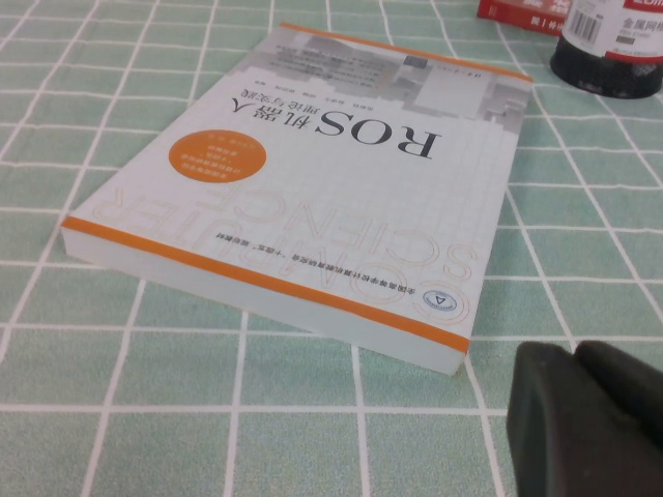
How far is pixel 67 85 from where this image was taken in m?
0.43

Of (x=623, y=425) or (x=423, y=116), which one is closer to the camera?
(x=623, y=425)

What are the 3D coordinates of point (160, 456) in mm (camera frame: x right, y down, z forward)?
(-60, 73, 231)

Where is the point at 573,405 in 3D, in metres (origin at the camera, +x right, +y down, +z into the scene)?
(0.035, 0.021, 0.088)

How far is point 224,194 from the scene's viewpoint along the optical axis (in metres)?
0.32

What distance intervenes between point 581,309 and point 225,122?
22.0 cm

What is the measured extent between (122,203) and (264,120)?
10.8cm

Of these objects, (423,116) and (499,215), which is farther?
(423,116)

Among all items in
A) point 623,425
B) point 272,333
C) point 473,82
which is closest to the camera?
point 623,425

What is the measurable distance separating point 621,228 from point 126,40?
0.38m

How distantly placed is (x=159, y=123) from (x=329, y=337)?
20.5cm

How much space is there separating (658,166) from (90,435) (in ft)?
1.19

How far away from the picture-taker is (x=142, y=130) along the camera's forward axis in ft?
1.29

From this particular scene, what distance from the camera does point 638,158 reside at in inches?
15.95

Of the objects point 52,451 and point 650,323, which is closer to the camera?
point 52,451

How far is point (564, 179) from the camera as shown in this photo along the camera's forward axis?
38.2 cm

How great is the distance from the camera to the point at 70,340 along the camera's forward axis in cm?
26.8

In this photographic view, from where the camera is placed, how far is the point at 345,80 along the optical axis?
42.0cm

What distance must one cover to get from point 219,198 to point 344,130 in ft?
0.32

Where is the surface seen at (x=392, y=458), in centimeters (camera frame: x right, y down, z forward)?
(2.5, 7.5, 23.5)

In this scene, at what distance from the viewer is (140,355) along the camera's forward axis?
26.4 cm

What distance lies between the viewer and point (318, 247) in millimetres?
292

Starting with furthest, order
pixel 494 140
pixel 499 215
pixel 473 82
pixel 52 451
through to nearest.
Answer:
pixel 473 82 > pixel 494 140 > pixel 499 215 > pixel 52 451
